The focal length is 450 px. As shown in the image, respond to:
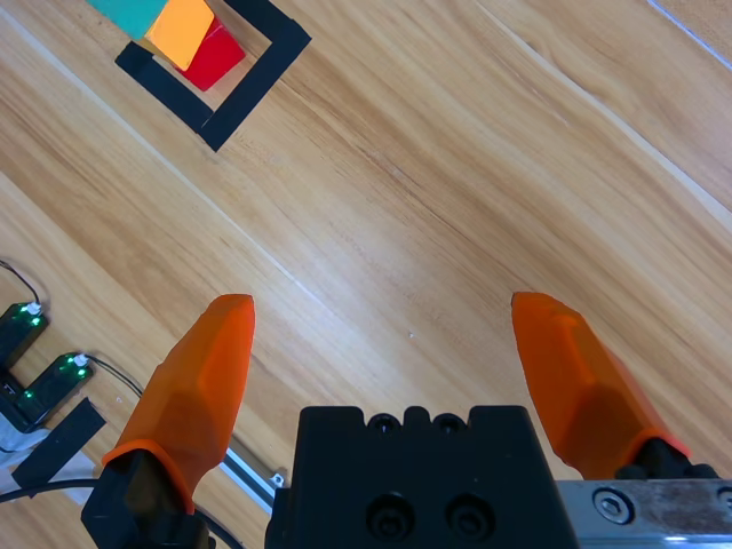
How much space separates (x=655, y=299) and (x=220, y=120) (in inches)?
12.44

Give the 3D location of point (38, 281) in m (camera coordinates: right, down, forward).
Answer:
(-0.245, -0.002, 0.332)

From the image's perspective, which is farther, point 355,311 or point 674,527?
point 355,311

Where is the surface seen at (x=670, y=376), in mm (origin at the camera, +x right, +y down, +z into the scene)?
(198, 60, 288)

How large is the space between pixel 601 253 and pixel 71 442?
15.79 inches

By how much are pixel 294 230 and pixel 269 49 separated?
126 mm

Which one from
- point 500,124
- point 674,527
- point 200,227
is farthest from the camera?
point 200,227

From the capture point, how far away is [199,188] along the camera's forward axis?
31.6cm

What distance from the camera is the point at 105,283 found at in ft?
1.070

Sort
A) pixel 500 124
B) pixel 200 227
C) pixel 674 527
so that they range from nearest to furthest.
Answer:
pixel 674 527 < pixel 500 124 < pixel 200 227

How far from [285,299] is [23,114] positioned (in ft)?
0.788

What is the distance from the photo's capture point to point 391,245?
0.303 meters

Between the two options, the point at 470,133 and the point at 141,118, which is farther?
the point at 141,118

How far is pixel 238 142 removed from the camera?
1.024ft

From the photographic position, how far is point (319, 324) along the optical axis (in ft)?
1.020

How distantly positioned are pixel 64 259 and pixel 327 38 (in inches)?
9.77

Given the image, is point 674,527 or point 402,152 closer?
point 674,527

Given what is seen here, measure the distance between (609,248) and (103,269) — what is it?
35.2 centimetres

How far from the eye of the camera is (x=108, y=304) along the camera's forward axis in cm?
32.7

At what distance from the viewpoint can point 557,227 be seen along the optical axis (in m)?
0.291

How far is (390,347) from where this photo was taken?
306 millimetres

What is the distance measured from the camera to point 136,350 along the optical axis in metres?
0.326

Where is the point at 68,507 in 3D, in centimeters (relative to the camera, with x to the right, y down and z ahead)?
(-22.6, 16.9, 33.6)
